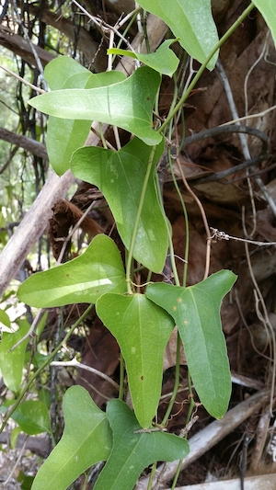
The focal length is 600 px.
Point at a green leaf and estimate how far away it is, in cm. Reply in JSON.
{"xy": [201, 335], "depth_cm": 32.6}
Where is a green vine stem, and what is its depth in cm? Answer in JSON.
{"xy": [137, 222], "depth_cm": 34.0}
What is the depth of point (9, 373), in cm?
42.4
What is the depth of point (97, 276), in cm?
34.6
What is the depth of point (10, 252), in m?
0.38
